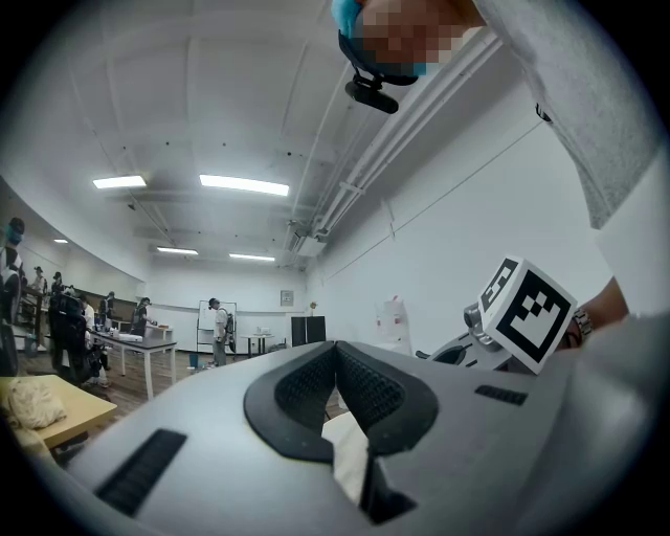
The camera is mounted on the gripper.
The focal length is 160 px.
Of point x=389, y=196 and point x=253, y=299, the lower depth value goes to point x=389, y=196.
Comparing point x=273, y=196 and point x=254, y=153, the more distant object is point x=273, y=196.
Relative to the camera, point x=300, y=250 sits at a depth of 13 ft.
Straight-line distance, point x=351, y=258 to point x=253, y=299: 13 ft.
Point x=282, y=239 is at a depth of 15 ft.
